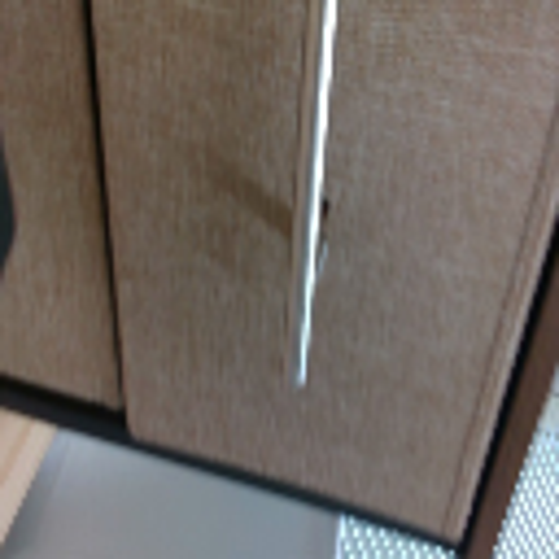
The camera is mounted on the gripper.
Work out how far pixel (141, 355) is from the camera's viewpoint. Report lengths in inches. Number only.
Answer:
11.4
Camera distance of pixel (417, 124) in inches? Number only.
Answer:
8.2
Checking: how far is pixel (41, 360) from my camera right now in inches? Number only.
Answer:
12.7
